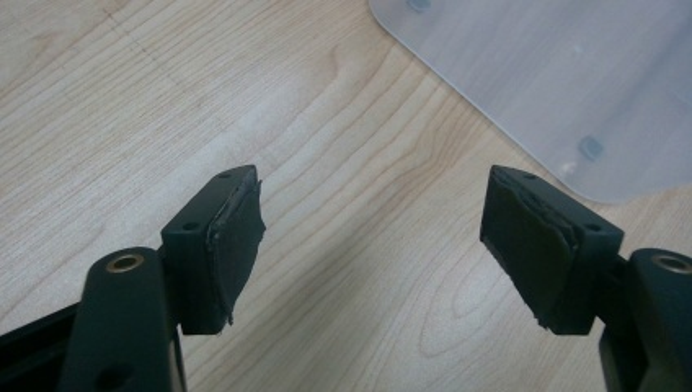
How far is point (x=619, y=159) from me, looking through this camera? approximately 18.0 cm
the depth at point (x=281, y=25)? approximately 18.3 cm
Along the viewing direction, how far away is point (x=57, y=116)? approximately 15.7 cm
